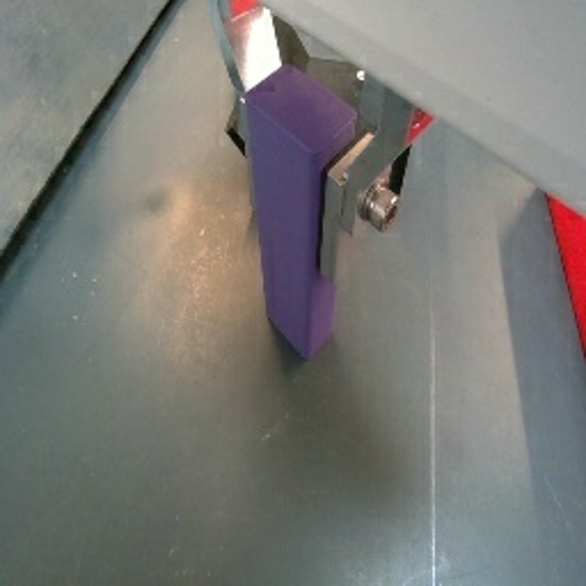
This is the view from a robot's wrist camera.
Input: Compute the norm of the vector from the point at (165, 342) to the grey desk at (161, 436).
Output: 3.9 centimetres
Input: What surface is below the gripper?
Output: It is a smooth grey surface with some scratches and light marks.
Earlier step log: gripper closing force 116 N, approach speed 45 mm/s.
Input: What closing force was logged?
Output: 116 N
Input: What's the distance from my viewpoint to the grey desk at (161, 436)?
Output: 16.9 centimetres
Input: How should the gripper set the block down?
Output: Lower it gently, then release
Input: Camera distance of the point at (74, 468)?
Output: 16.4 centimetres
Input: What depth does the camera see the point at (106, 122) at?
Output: 27.6 centimetres
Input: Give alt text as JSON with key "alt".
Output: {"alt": "A purple block between metal gripper jaws above a grey surface"}
